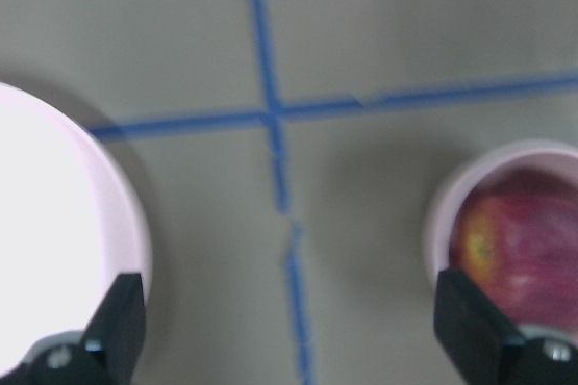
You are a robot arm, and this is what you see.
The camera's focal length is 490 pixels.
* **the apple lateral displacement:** Right by 4.9 inches.
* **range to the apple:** 10.1 inches.
